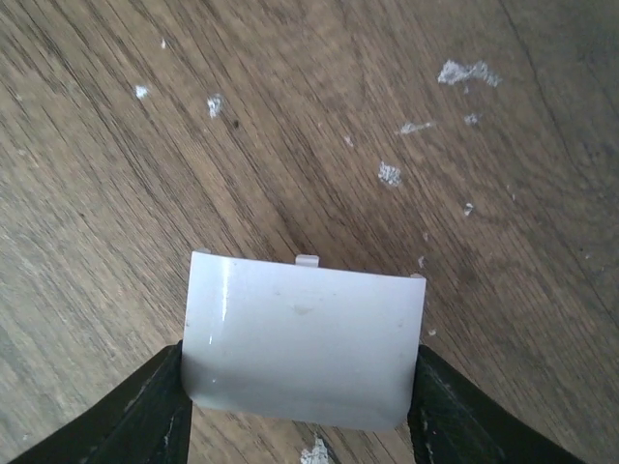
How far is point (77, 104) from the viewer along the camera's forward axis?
0.120 metres

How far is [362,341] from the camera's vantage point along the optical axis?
0.082 m

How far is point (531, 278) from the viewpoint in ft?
0.448

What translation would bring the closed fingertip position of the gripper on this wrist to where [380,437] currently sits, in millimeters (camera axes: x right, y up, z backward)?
(24, -37, -36)

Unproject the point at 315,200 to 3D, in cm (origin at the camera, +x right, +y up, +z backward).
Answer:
(0.3, 1.1, -12.8)

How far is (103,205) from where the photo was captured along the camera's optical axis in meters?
0.121

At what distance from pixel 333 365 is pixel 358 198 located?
0.064 meters

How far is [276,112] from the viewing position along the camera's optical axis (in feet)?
0.416

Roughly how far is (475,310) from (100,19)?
6.31 inches

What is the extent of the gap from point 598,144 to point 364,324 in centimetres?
12.4

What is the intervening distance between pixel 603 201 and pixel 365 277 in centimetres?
11.6

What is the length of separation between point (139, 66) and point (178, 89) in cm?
1.4

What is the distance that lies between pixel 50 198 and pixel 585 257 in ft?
0.616

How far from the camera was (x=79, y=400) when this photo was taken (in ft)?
0.395

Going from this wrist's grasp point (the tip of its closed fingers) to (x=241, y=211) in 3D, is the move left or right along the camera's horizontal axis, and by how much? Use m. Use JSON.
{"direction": "left", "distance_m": 0.024}

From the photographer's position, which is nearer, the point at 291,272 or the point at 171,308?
the point at 291,272

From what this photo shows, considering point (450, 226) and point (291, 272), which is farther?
point (450, 226)

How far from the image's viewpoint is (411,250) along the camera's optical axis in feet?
0.433

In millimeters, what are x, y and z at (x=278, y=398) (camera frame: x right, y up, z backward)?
(-7, -37, -83)

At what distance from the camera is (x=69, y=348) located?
0.393 feet

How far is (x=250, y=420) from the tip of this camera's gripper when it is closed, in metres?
0.047

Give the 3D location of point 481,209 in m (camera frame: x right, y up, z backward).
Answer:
(0.062, 0.008, -0.135)

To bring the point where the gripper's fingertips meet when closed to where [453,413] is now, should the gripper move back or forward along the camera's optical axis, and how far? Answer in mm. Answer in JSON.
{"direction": "back", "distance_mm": 30}

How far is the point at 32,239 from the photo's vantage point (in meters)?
0.119
